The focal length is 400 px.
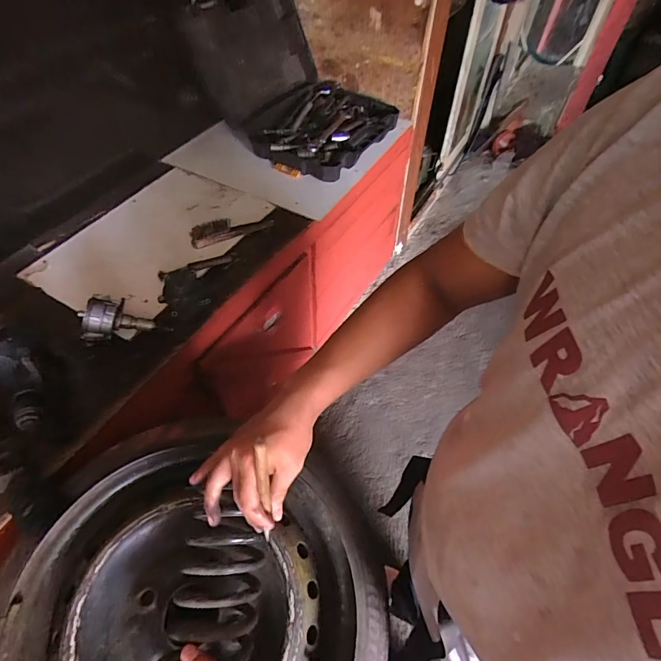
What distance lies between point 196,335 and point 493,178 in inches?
78.43

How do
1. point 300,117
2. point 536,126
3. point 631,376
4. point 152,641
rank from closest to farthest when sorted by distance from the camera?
point 631,376 < point 152,641 < point 300,117 < point 536,126

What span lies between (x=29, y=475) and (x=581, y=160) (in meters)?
0.792

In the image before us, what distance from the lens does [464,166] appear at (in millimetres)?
2239

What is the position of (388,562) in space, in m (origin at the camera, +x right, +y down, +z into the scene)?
(0.173, 0.686, 1.183)

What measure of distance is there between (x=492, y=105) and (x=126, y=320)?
7.474 ft

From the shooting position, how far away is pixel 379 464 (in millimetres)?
1348

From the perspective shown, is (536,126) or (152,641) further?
(536,126)

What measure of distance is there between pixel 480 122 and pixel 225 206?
1.753m

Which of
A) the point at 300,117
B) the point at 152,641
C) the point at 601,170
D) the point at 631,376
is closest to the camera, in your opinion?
the point at 631,376

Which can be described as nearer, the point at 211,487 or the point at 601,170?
the point at 601,170

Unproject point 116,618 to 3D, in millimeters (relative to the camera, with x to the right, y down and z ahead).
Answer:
(-241, 324, 450)

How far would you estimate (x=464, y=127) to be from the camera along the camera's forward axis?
6.892 ft

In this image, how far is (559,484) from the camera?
0.240 metres

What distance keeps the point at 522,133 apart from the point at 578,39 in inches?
17.78

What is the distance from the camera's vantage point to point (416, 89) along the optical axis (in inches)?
50.41

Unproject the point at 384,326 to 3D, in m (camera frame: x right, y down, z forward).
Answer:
(0.058, -0.004, 0.428)

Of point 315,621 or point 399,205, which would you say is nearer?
point 315,621

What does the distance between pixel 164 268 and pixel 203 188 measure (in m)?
0.310

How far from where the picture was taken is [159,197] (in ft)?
3.485

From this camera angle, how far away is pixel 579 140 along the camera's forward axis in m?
0.254

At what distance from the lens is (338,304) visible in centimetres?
157.2

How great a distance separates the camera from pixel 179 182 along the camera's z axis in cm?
112.0
